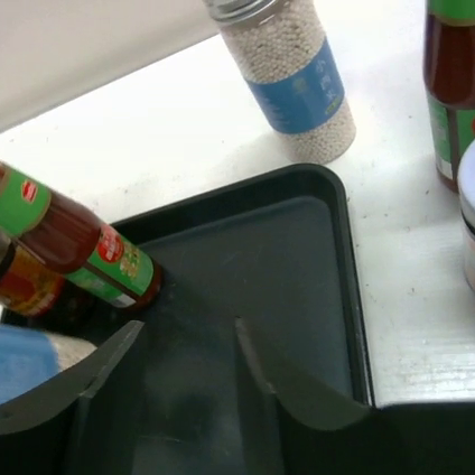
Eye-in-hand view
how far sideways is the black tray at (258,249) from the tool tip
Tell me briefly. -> Around 4.9 cm right.
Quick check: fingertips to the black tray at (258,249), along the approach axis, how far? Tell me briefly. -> Close to 15.5 cm.
